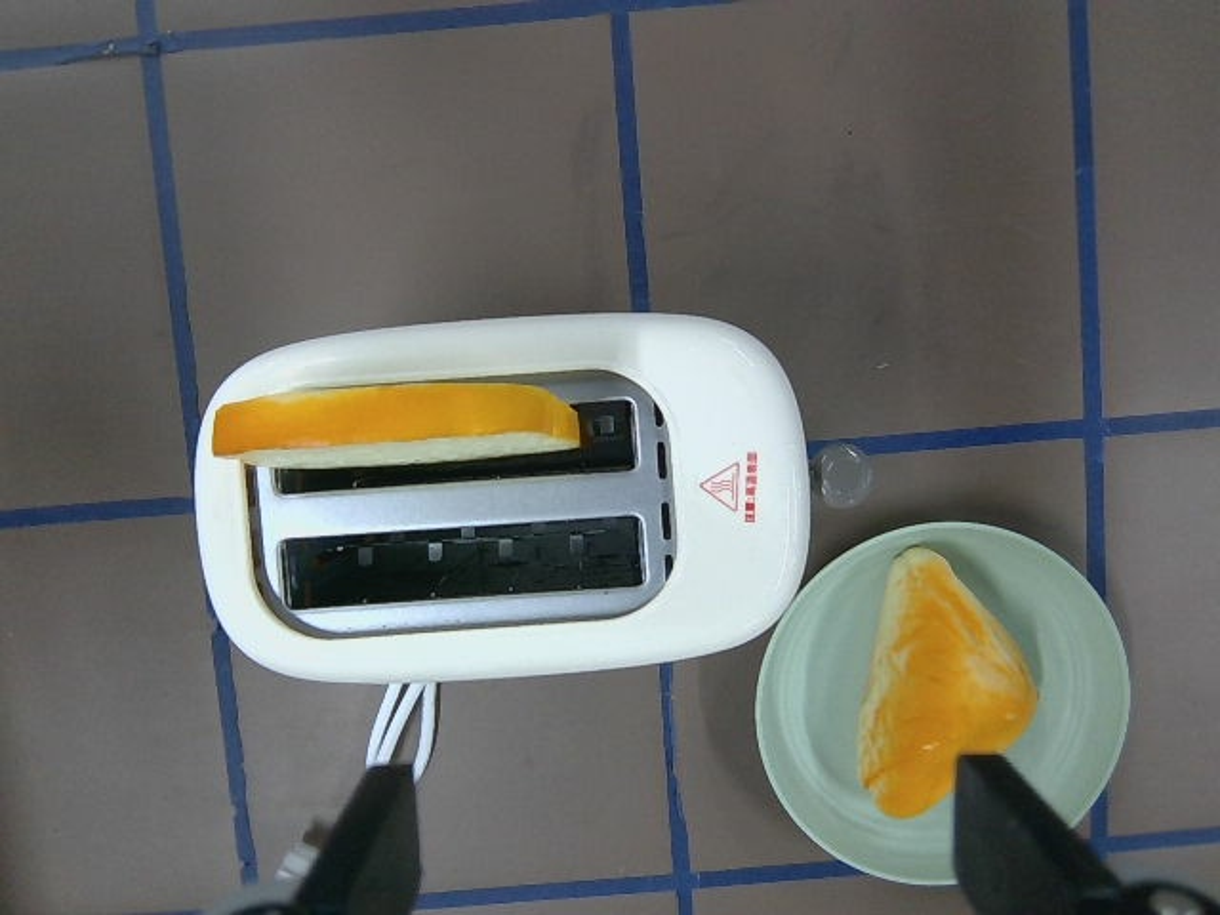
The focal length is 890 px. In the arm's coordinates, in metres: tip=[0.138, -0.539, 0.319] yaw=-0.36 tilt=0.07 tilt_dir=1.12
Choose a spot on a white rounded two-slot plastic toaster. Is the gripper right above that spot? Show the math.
White rounded two-slot plastic toaster: pixel (650, 544)
Where the gripper would land: (646, 602)
Offset right in the picture ~ 0.002 m
Offset up in the picture ~ 0.021 m
Picture right, in the arm's axes = (cos(yaw), sin(yaw)) = (cos(-0.36), sin(-0.36)) = (0.936, -0.352)
Picture up, in the arm's axes = (-sin(yaw), cos(yaw)) = (0.352, 0.936)
Move = offset right * picture right + offset up * picture up = 0.002 * (0.936, -0.352) + 0.021 * (0.352, 0.936) = (0.009, 0.019) m
Goal = tip + move = (0.138, -0.539) + (0.009, 0.019) = (0.147, -0.520) m
Length of the move = sqrt(0.009**2 + 0.019**2) = 0.021 m
Lined up (within 0.02 m)? 0.021 >= 0.02, so no
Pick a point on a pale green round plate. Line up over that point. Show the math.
Pale green round plate: pixel (814, 666)
Where the gripper would land: (646, 602)
Offset right in the picture ~ 0.096 m
Offset up in the picture ~ -0.072 m
Picture right, in the arm's axes = (cos(yaw), sin(yaw)) = (cos(-0.36), sin(-0.36)) = (0.936, -0.352)
Picture up, in the arm's axes = (-sin(yaw), cos(yaw)) = (0.352, 0.936)
Move = offset right * picture right + offset up * picture up = 0.096 * (0.936, -0.352) + (-0.072) * (0.352, 0.936) = (0.065, -0.101) m
Goal = tip + move = (0.138, -0.539) + (0.065, -0.101) = (0.203, -0.640) m
Length of the move = sqrt(0.065**2 + (-0.101)**2) = 0.120 m
Lined up before moving (within 0.02 m)? 0.120 >= 0.02, so no
